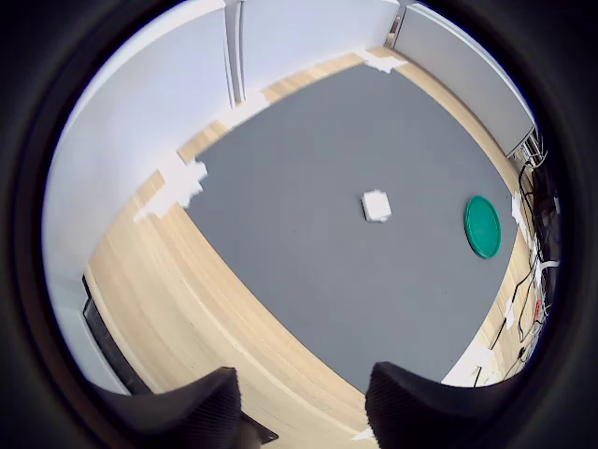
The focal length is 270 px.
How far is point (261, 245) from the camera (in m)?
0.239
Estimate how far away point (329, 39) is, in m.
0.266
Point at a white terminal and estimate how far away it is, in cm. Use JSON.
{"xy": [377, 206], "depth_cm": 24.6}
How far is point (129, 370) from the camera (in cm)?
17.9
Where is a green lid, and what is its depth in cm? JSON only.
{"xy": [482, 225], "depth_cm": 25.7}
